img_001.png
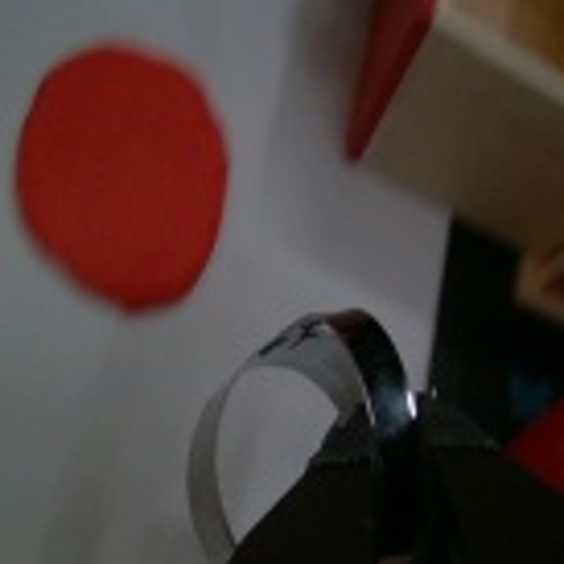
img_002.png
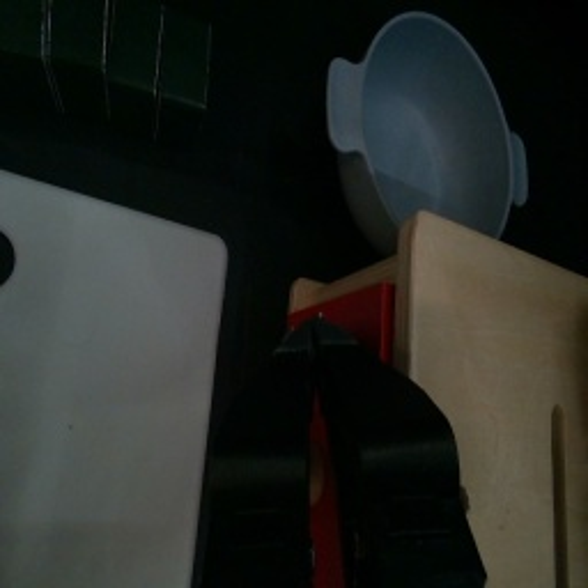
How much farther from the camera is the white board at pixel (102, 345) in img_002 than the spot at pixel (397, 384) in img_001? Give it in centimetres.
6.0 centimeters
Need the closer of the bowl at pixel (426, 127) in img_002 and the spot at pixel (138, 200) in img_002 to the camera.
the spot at pixel (138, 200) in img_002
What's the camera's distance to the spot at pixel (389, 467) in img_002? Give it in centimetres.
roughly 7.1 centimeters
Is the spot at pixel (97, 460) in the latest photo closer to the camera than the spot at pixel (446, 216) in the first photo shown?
yep
